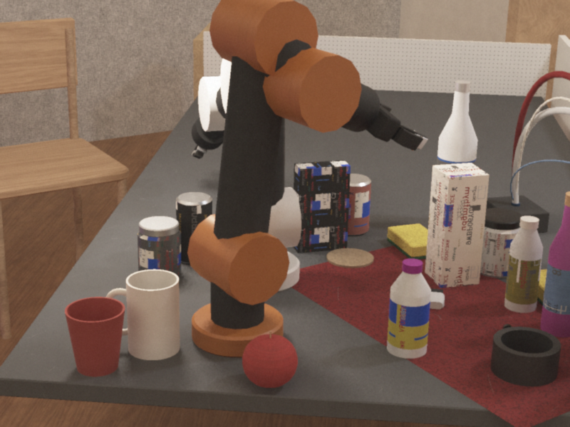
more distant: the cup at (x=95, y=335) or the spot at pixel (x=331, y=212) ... The spot at pixel (x=331, y=212).
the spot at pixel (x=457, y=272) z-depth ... 1.82 meters.
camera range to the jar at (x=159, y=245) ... 1.79 meters.
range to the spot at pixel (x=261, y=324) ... 1.59 meters.
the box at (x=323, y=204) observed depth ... 1.94 meters.
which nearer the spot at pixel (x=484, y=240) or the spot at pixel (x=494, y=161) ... The spot at pixel (x=484, y=240).
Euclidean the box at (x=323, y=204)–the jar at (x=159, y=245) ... 0.33 meters.
